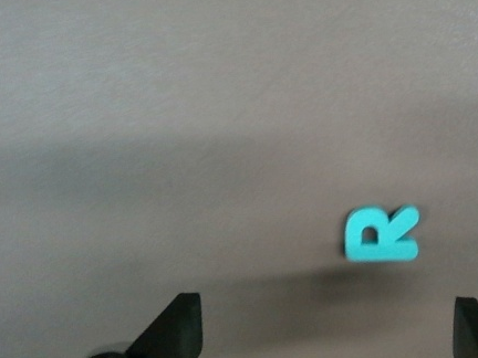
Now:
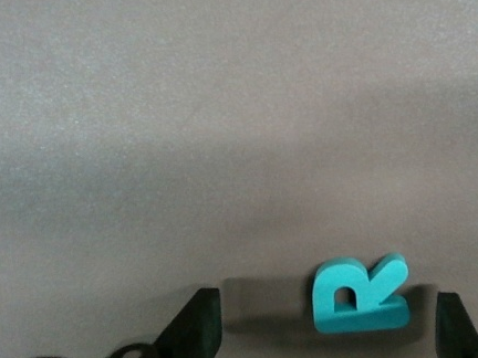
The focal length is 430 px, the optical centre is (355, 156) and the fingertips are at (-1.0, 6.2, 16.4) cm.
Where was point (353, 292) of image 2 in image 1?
[376, 231]
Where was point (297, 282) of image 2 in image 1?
[333, 221]
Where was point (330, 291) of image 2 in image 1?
[358, 229]
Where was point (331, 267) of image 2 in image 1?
[360, 211]
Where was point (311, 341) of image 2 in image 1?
[338, 271]
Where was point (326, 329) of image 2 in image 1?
[354, 258]
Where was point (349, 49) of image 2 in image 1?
[384, 47]
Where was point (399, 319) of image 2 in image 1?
[410, 254]
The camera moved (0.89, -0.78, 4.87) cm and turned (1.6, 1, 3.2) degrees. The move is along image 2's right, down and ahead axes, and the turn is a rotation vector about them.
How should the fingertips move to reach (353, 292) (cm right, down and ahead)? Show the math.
Match in image 1: (376, 231)
Lens distortion: small
Without the rotation = (376, 231) rotated by (-1.6, -1, -3.2) degrees = (373, 242)
Disparity in y = 242 − 292 = -50 px
Pixels from centre = 242 − 156 = 86 px
Depth = (focal length × move down − pixels from centre × move ahead) / disparity = (430 × (-0.78) − 86 × 4.87) / (-50) = (-335.4 − 418.82) / (-50) = -754.22 / (-50) = 15.1 cm
Right of the camera = (x − centre x) × depth / focal length = (353 − 355) × 15.1 / 430 = -0.1 cm
Down from the camera = (y − centre y) × depth / focal length = (292 − 156) × 15.1 / 430 = 4.8 cm
Offset = (right, down, depth) − fingertips = (-0.1, 4.8, 15.1) − (-1.0, 6.2, 16.4) = (0.9, -1.4, -1.3) cm
Between the fingers? maybe
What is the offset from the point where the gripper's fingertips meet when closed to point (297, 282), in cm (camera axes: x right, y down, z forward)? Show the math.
Match in image 1: (333, 221)
Lens distortion: small
Without the rotation = (333, 221) rotated by (-1.6, -1, -3.2) degrees = (329, 235)
Disparity in y = 235 − 282 = -47 px
Pixels from centre = 235 − 156 = 79 px
Depth = (focal length × move down − pixels from centre × move ahead) / disparity = (430 × (-0.78) − 79 × 4.87) / (-47) = (-335.4 − 384.73) / (-47) = -720.13 / (-47) = 15.3 cm
Right of the camera = (x − centre x) × depth / focal length = (297 − 355) × 15.3 / 430 = -2.1 cm
Down from the camera = (y − centre y) × depth / focal length = (282 − 156) × 15.3 / 430 = 4.5 cm
Offset = (right, down, depth) − fingertips = (-2.1, 4.5, 15.3) − (-1.0, 6.2, 16.4) = (-1.1, -1.7, -1.1) cm
Between the fingers? no
